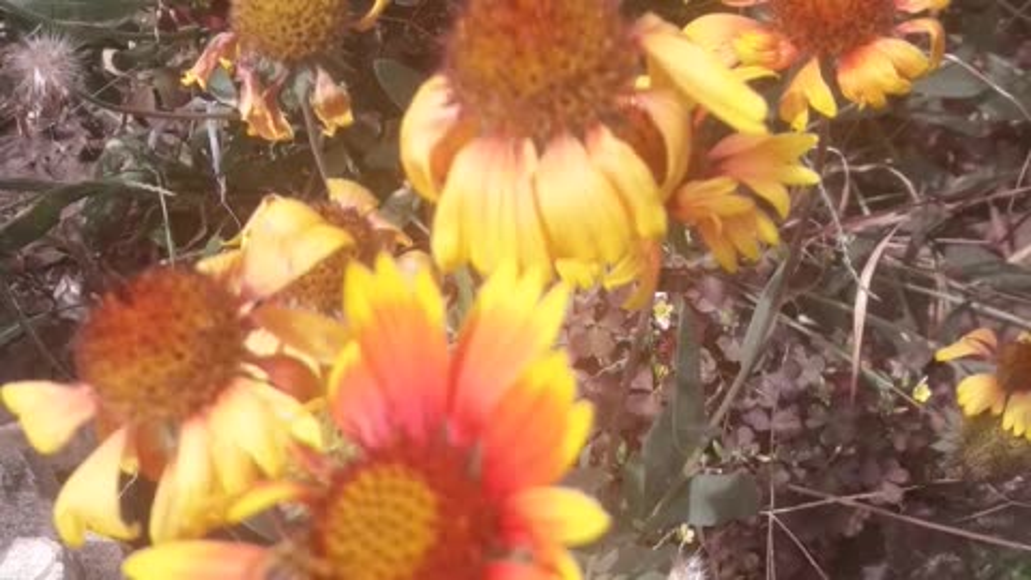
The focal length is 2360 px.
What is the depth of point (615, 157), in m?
0.33
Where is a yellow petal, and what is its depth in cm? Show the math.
Location: (701, 76)
Edges: (636, 24), (765, 129)
Size in pixels = √((765 - 636)² + (129 - 24)²) = 166 px
Actual size ≈ 2.3 cm
Distance = focal length × actual size / size in pixels = 2360 × 2.3 / 166 = 32.7 cm
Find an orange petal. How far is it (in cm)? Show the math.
Location: (398, 342)
Edges: (376, 261), (422, 437)
Size in pixels = √((422 - 376)² + (437 - 261)²) = 182 px
Actual size ≈ 2.4 cm
Distance = focal length × actual size / size in pixels = 2360 × 2.4 / 182 = 31.1 cm
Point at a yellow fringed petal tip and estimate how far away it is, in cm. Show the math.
Location: (331, 104)
Edges: (321, 67), (336, 132)
Size in pixels = √((336 - 321)² + (132 - 67)²) = 67 px
Actual size ≈ 1.2 cm
Distance = focal length × actual size / size in pixels = 2360 × 1.2 / 67 = 42.3 cm
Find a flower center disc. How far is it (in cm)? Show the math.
Location: (162, 344)
Edges: (82, 379), (237, 310)
Size in pixels = √((237 - 82)² + (379 - 310)²) = 170 px
Actual size ≈ 2.4 cm
Distance = focal length × actual size / size in pixels = 2360 × 2.4 / 170 = 33.3 cm
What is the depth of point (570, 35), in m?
0.34
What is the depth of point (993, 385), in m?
0.49
